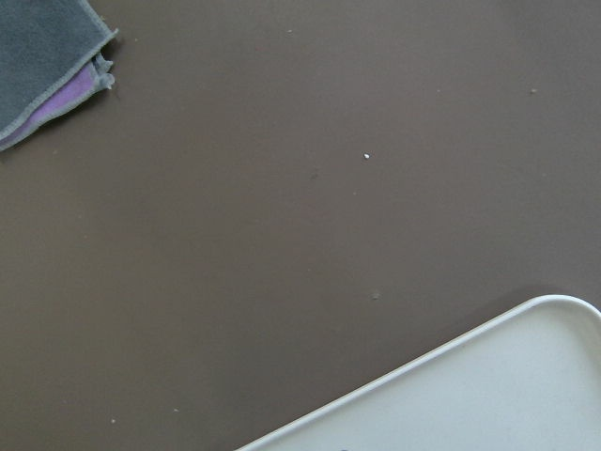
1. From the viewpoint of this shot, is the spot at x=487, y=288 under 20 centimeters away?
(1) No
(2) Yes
1
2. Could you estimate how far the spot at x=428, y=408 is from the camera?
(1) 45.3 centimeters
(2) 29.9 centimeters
2
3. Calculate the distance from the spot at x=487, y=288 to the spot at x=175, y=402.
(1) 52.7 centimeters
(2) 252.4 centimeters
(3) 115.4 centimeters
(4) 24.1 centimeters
4
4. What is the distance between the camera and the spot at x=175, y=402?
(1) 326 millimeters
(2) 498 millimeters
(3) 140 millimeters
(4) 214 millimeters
1
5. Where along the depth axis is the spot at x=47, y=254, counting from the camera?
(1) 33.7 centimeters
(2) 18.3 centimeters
1
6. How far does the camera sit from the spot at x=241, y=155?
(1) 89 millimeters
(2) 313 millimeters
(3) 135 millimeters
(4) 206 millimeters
2
